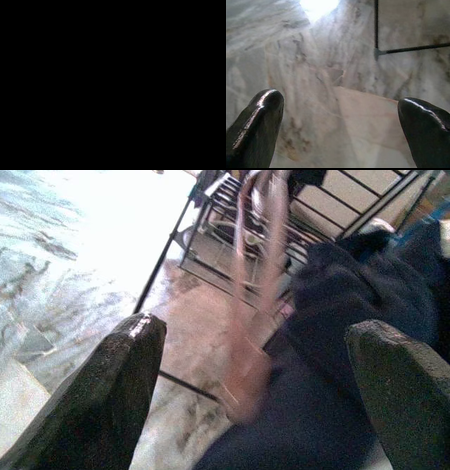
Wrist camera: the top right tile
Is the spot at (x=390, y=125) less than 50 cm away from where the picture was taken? No.
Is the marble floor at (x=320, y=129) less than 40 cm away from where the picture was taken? No.
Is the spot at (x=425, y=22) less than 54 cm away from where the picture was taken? No.
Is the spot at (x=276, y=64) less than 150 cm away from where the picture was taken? Yes.
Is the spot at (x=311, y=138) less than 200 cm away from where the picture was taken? Yes.
